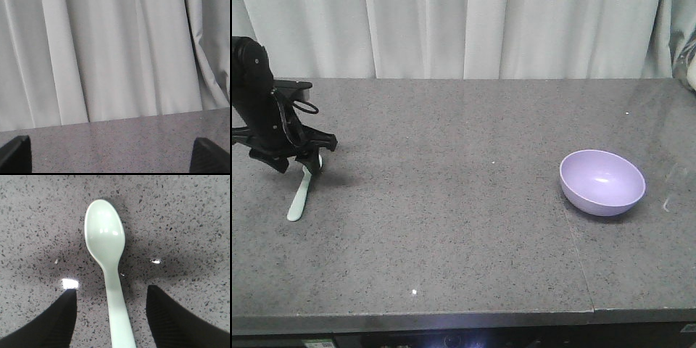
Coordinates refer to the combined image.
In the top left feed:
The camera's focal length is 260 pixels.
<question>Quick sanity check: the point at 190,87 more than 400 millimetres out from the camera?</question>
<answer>yes</answer>
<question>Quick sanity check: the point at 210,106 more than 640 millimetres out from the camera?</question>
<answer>yes</answer>
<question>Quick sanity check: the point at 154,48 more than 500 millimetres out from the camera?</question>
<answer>yes</answer>
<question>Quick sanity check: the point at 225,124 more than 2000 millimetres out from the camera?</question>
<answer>no</answer>
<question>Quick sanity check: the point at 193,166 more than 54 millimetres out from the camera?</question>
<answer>yes</answer>
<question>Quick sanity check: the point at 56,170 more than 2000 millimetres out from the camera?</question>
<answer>no</answer>
